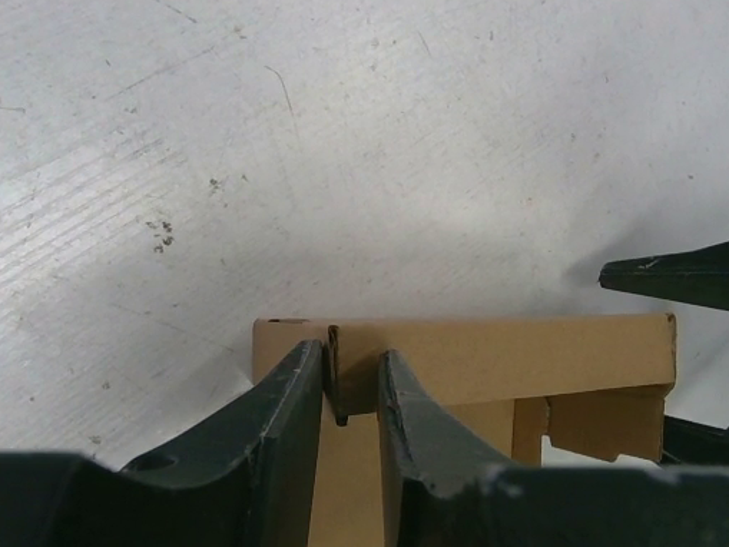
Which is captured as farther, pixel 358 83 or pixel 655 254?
pixel 655 254

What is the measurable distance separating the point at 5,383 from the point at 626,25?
321 millimetres

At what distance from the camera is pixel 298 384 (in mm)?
111

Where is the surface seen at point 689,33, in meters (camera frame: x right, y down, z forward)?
(0.180, -0.133, 0.312)

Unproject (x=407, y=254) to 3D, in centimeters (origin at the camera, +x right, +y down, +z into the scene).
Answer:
(1.8, -0.8, 24.3)

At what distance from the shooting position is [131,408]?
19.9cm

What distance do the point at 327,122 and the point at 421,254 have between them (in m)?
0.068

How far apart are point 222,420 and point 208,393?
12.4cm

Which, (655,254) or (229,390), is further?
(655,254)

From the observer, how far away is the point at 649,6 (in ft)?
0.981

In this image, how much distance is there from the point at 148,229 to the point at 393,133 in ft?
0.348

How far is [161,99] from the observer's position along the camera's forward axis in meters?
0.202

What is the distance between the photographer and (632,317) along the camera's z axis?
0.191 meters

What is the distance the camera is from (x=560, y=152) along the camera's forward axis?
0.907ft

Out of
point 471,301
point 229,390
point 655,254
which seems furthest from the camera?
point 655,254

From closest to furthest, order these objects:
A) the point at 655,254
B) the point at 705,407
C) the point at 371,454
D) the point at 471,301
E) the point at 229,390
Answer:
the point at 229,390
the point at 371,454
the point at 471,301
the point at 655,254
the point at 705,407

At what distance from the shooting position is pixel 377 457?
0.777 ft

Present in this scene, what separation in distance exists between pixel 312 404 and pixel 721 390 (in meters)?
0.309

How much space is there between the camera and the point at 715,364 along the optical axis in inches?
12.89

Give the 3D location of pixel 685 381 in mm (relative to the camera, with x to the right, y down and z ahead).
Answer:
(184, 62, 317)

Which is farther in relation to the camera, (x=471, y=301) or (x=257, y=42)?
(x=471, y=301)

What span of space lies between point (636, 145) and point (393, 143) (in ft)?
0.473

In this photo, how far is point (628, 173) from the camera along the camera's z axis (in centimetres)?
29.5
